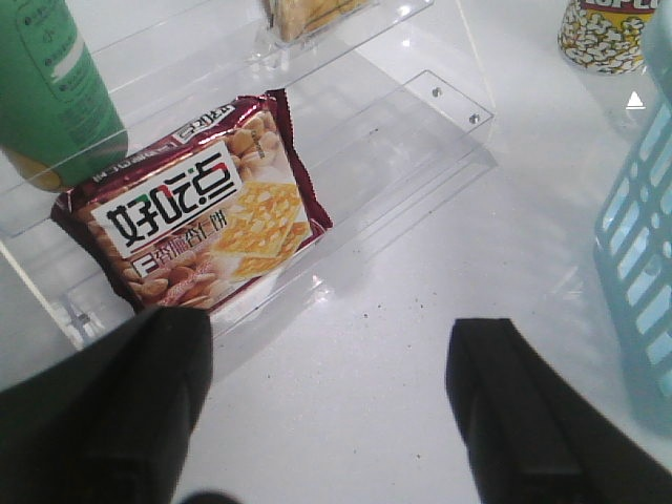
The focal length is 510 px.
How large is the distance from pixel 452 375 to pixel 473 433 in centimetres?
1.6

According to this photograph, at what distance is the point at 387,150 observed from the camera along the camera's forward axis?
452mm

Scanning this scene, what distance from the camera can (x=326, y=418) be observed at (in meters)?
0.33

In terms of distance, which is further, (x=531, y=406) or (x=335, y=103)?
(x=335, y=103)

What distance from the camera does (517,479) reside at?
0.232 feet

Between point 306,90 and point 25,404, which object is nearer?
point 25,404

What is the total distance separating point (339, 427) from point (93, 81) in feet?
0.81

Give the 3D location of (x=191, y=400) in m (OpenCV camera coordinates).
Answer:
(-0.027, 0.032, 0.096)

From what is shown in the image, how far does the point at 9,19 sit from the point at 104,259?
12.6 cm

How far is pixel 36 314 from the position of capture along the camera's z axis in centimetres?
37.1

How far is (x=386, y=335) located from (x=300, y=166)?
13.0 cm

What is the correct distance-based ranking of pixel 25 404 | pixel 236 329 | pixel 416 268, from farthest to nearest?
pixel 416 268, pixel 236 329, pixel 25 404

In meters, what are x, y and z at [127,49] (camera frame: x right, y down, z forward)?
(-0.213, -0.182, 0.527)

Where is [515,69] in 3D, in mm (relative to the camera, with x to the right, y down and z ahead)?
(174, -155, 507)

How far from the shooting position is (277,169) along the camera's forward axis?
327 mm

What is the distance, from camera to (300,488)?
0.30m

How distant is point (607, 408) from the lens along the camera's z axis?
328 mm

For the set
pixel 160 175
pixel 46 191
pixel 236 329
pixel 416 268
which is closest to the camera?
pixel 160 175

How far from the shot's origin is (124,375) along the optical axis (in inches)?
3.45

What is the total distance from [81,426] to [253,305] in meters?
0.30

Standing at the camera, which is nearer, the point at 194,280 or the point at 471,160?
the point at 194,280

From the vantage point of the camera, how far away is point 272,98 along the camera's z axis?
31.5 cm

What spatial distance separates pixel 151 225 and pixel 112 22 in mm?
372
